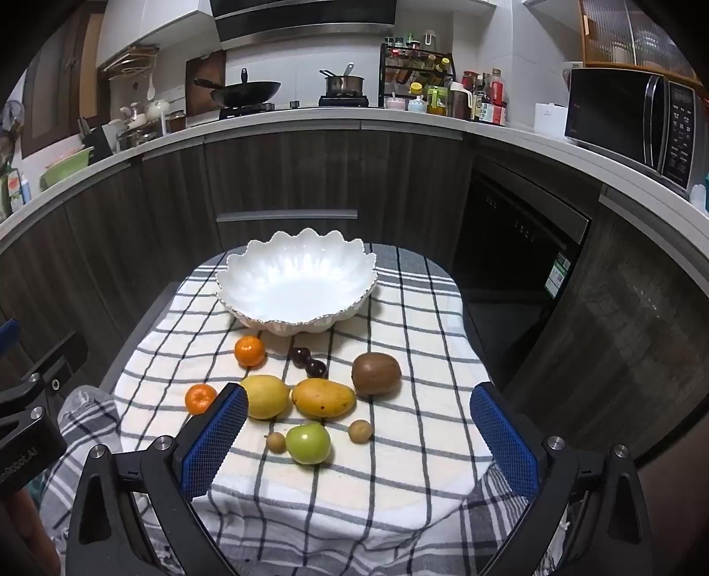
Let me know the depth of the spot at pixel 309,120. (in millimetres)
767 millimetres.
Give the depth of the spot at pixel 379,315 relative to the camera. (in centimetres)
47.4 centimetres.
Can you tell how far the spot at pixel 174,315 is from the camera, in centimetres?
44.8 centimetres.
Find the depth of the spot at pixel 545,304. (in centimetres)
47.7 centimetres.
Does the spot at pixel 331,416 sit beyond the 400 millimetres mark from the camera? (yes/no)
No.
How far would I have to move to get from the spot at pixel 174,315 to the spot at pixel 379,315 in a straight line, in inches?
15.6 inches.
